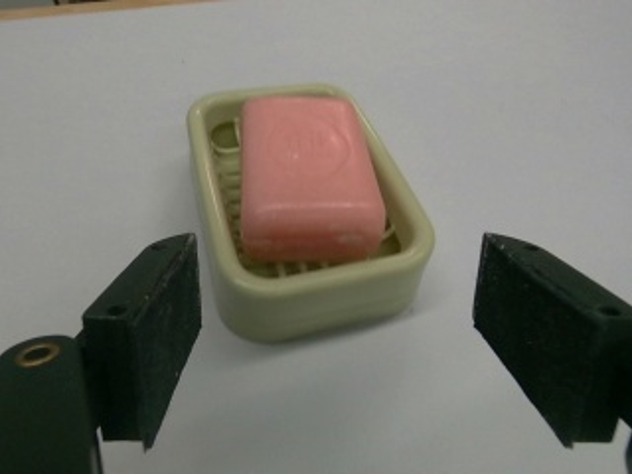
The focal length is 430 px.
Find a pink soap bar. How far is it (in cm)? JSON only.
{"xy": [309, 172], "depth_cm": 16.1}
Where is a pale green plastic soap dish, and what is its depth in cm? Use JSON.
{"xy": [309, 287], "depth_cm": 14.7}
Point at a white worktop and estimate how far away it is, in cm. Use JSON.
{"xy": [22, 149], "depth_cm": 22.9}
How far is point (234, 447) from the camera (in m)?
0.14
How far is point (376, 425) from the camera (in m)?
0.15
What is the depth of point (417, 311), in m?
0.18
